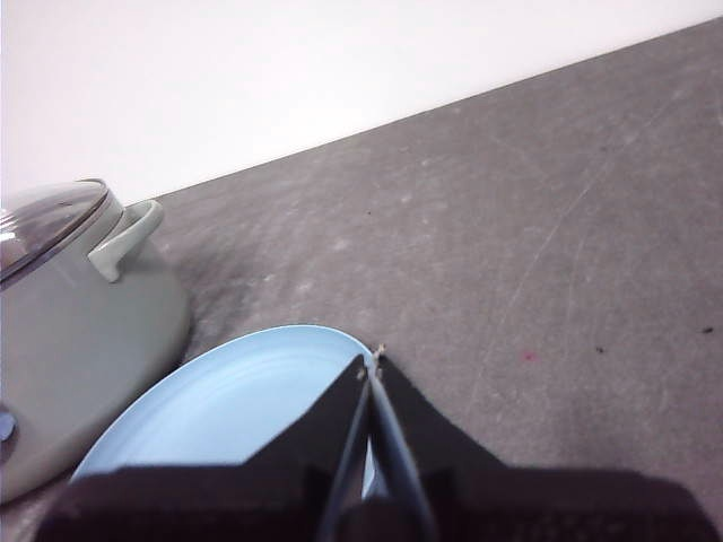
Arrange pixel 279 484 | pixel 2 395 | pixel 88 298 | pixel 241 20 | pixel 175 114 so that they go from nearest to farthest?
pixel 279 484 → pixel 2 395 → pixel 88 298 → pixel 241 20 → pixel 175 114

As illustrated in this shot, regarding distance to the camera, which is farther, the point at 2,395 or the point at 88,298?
the point at 88,298

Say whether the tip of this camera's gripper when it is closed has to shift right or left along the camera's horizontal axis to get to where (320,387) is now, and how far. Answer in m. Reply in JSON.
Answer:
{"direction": "left", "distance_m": 0.032}

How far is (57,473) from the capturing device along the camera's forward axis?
332mm

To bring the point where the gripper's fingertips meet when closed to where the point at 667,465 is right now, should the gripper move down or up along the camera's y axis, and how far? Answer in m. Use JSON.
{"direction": "down", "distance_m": 0.057}

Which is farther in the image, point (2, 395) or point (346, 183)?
point (346, 183)

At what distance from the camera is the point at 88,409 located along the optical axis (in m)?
0.327

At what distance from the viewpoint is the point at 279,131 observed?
0.794 metres

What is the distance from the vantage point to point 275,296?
45.2 cm

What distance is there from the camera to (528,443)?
0.246m

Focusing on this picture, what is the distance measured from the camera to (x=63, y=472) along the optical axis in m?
0.341

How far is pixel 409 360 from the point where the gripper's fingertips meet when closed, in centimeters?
19.3

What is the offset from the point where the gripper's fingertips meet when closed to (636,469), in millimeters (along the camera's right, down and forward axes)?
(113, 59, 84)

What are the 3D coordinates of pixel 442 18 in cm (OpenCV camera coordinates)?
(9.4, -33.0, 67.2)

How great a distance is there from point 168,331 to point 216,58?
1.653ft

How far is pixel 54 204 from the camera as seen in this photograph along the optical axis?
0.428 m

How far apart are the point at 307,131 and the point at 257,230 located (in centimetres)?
25.8

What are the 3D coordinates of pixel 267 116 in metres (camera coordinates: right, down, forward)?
(-0.159, -0.234, 0.782)

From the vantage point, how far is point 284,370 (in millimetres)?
351

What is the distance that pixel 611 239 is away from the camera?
0.347 m

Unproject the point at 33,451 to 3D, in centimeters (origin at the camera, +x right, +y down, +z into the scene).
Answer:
(-20.6, 11.1, 31.1)

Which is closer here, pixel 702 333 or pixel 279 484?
pixel 279 484

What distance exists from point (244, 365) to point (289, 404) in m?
0.058

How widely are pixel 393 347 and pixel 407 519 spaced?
0.848 feet

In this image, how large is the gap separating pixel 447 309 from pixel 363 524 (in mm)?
275

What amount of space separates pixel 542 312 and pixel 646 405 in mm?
87

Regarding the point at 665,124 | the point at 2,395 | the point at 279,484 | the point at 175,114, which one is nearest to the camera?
the point at 279,484
